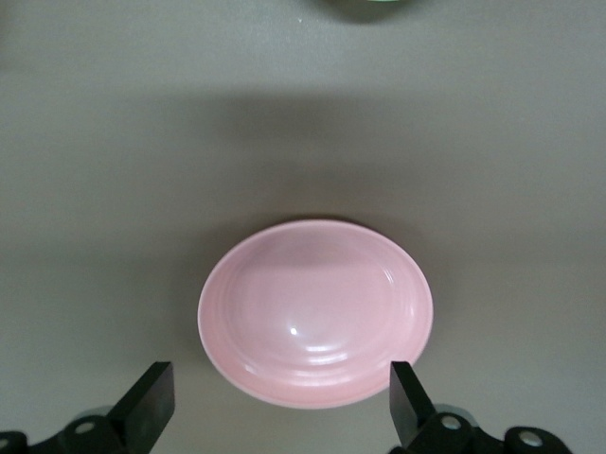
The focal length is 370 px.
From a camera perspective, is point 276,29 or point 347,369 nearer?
point 276,29

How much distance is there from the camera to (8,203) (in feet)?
0.921

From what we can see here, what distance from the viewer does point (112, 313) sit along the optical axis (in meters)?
0.328

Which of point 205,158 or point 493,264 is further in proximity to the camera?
point 493,264

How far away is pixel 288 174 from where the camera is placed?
282 mm

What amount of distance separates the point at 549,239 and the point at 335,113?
21.7cm

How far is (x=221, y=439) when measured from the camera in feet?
1.331

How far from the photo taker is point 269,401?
0.344 m

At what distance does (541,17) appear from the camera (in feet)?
0.799

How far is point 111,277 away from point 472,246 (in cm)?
31.1

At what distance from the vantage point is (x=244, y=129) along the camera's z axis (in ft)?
0.872

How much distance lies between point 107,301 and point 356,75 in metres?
0.280

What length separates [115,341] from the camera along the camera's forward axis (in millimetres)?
342

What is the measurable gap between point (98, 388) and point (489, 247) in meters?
0.398

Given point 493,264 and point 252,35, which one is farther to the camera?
point 493,264

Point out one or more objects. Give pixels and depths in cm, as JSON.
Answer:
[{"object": "pink plate", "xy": [314, 313], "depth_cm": 33.1}]

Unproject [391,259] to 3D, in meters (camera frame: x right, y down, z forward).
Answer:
(0.069, 0.023, 0.295)

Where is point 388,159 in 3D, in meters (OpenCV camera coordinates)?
(0.063, -0.055, 0.280)
